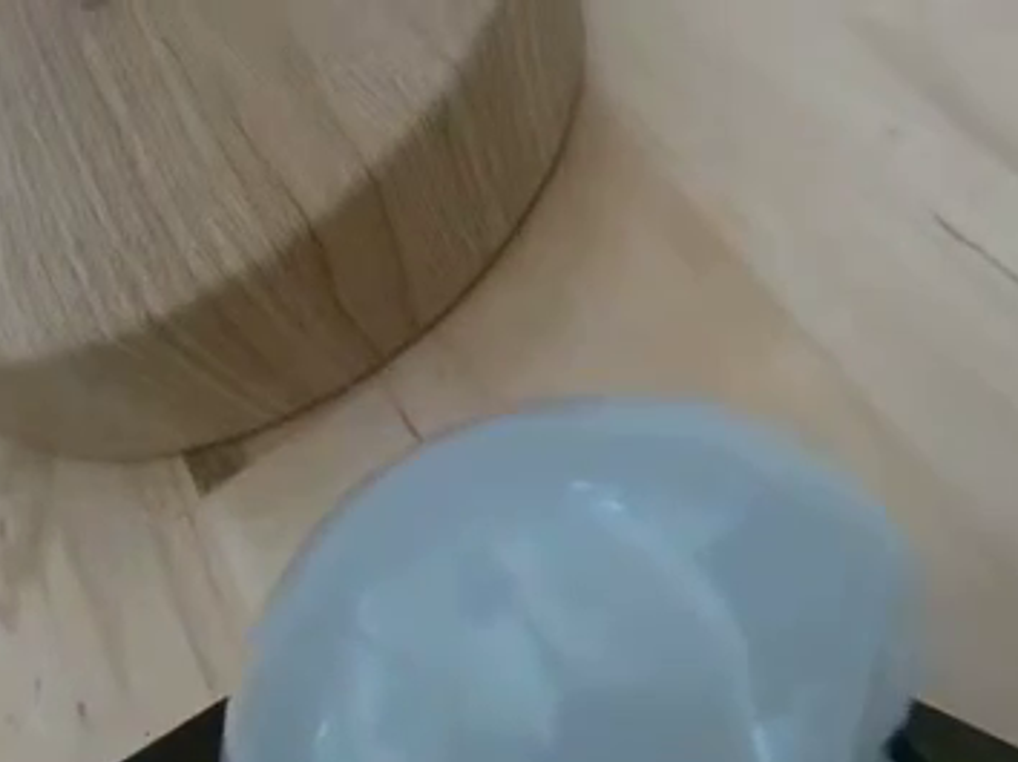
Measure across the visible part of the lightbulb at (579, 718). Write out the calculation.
Physical span ~ 6.0 cm
Opposite edges: (228, 718), (904, 718)
Span in the image = 904 - 228 = 676 px
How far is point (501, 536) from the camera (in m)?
0.077
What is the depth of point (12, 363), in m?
0.131
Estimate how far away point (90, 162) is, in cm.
14.0
